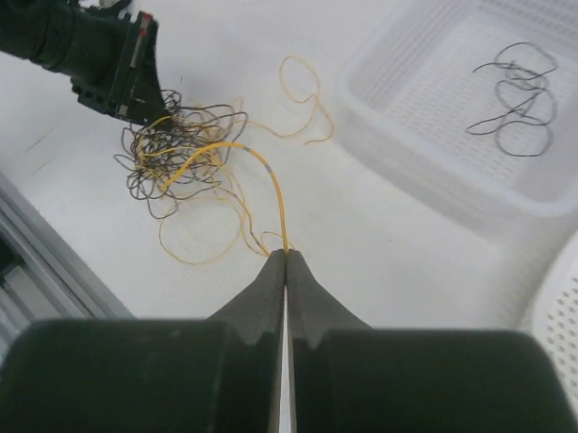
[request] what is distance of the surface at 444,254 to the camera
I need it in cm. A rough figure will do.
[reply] 44 centimetres.
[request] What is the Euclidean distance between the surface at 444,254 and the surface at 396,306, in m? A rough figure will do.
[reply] 0.09 metres.
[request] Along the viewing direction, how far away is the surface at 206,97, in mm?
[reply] 555 millimetres.
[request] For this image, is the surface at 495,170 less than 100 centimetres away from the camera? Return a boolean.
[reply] True
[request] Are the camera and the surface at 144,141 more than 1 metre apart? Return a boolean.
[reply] False
